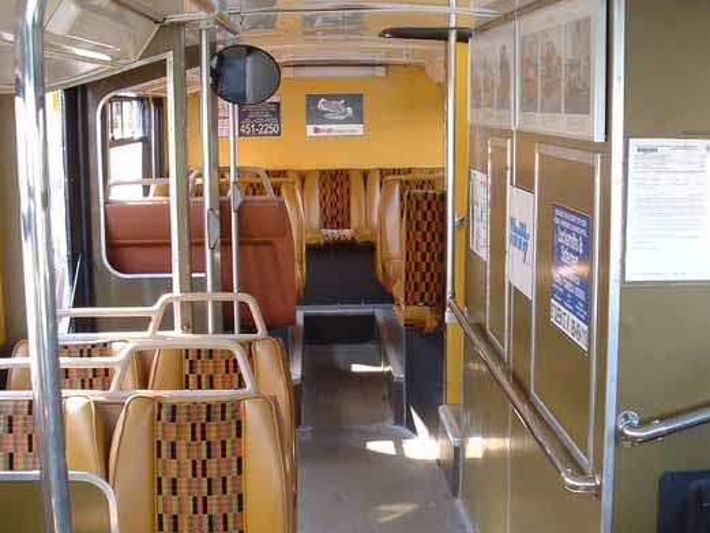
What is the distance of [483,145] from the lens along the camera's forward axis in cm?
417

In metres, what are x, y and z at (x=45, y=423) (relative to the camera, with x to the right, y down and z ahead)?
(-0.36, 0.18, 1.22)

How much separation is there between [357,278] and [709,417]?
616 centimetres

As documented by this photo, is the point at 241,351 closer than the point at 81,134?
Yes

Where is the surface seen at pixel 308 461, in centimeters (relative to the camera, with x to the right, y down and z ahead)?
(-25, 105, 553)

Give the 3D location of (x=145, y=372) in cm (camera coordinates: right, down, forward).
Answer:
(-84, 43, 415)

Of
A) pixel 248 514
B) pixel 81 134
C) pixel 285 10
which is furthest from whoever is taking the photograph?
pixel 81 134

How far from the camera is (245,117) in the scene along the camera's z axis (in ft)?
29.7

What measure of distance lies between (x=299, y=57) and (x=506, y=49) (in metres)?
4.43

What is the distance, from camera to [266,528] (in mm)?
2892

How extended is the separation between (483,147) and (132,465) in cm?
201

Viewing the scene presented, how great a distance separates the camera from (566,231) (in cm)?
285

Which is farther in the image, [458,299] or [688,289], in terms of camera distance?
[458,299]

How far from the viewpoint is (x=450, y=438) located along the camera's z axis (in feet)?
15.9

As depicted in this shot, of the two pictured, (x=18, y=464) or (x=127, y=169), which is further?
(x=127, y=169)

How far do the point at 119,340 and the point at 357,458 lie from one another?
2147 millimetres

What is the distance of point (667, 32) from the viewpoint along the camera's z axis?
2382 millimetres

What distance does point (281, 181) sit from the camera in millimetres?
8076

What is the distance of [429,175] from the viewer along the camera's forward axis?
786 cm

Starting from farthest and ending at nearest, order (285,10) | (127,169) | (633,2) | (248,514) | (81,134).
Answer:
(127,169)
(81,134)
(285,10)
(248,514)
(633,2)

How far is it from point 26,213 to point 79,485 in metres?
1.48

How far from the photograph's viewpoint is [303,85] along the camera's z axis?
29.8 ft

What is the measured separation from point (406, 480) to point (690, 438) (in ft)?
9.18
